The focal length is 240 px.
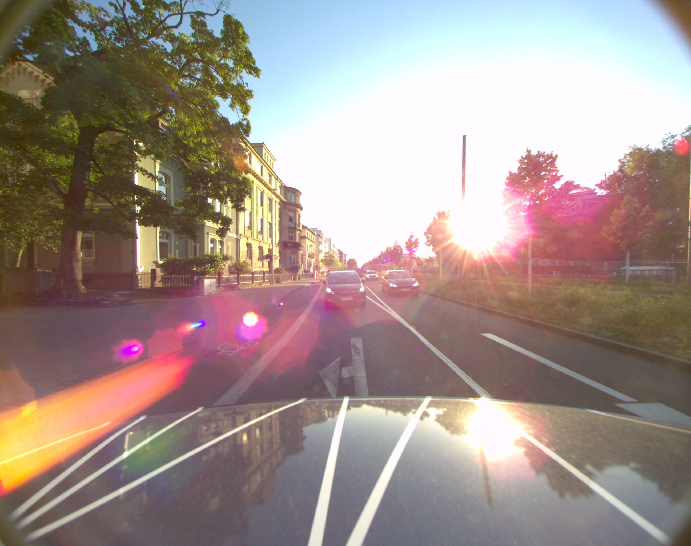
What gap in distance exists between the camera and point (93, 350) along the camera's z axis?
5063 millimetres

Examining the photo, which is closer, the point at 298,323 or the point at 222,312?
the point at 298,323

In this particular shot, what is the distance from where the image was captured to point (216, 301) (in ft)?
41.9

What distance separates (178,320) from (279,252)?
32.3 m

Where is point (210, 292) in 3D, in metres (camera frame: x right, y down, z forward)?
(-8.12, 0.99, 14.43)

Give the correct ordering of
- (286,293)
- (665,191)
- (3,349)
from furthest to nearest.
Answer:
(665,191) → (286,293) → (3,349)

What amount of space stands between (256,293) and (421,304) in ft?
37.2

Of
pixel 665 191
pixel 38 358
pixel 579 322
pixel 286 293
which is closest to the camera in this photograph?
pixel 38 358

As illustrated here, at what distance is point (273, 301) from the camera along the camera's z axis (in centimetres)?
1388

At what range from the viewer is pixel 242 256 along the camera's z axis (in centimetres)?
2689

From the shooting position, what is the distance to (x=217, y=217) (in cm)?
1241

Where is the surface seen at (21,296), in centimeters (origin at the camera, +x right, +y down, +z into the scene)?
(-1233, 78, 920)

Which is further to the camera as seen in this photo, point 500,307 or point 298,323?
point 500,307

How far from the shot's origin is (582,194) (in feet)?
242

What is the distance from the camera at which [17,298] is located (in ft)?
30.0

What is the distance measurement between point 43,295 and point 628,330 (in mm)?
18095

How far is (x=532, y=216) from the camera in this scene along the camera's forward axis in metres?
9.30

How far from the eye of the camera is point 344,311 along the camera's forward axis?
10.3 metres

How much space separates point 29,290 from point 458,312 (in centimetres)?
1643

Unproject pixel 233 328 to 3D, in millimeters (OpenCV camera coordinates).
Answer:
(-3508, 1639, 7493)

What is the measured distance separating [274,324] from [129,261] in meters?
11.5

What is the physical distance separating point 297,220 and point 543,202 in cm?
4006

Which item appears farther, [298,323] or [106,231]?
[106,231]
